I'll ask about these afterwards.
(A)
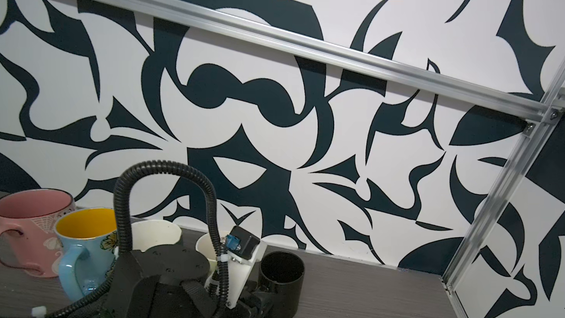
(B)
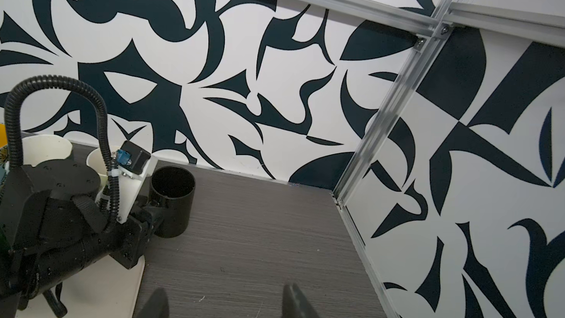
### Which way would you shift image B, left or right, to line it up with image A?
right

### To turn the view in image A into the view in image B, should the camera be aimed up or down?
down

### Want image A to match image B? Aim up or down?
down

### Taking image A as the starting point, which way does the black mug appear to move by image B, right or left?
left

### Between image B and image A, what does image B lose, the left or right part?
left

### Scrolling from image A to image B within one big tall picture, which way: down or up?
down

